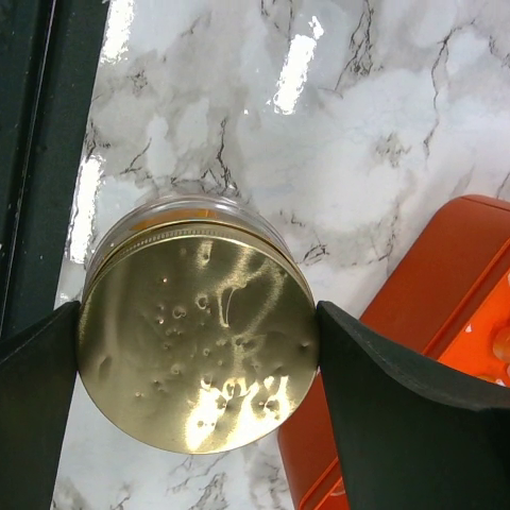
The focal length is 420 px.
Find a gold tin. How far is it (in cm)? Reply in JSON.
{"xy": [199, 335], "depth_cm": 13.0}
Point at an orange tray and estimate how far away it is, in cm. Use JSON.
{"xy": [456, 291], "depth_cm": 17.2}
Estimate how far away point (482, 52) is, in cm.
18.8
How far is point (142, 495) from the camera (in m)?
0.255
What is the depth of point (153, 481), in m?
0.252
